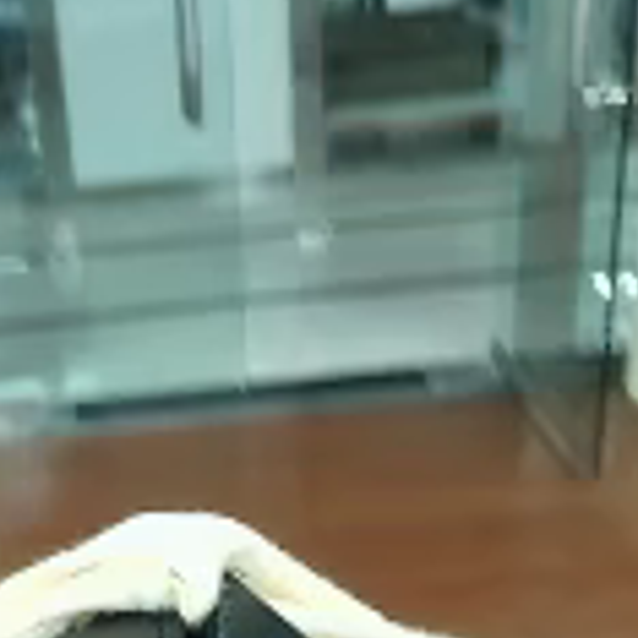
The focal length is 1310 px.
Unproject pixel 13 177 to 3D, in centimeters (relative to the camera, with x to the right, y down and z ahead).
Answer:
(-36.3, -16.9, 155.1)

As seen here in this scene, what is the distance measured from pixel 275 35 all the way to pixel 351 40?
0.093 meters

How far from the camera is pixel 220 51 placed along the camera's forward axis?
154.9cm

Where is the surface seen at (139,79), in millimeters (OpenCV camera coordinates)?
(-210, -280, 1539)

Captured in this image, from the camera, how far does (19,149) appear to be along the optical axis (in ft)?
5.055

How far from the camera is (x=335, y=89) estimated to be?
1.603 m

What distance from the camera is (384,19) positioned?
1582 mm

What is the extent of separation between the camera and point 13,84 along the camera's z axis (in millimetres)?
1507

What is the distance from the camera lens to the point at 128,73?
1.534 m

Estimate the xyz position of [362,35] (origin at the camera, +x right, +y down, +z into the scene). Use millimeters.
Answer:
(50, -334, 1584)

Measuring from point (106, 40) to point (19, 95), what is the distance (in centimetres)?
11.9

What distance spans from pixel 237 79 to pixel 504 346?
0.521 meters

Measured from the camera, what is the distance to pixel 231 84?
5.144 feet

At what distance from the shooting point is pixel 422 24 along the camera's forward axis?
1596 millimetres

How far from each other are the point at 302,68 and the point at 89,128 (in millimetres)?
262

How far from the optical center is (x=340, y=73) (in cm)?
159.7
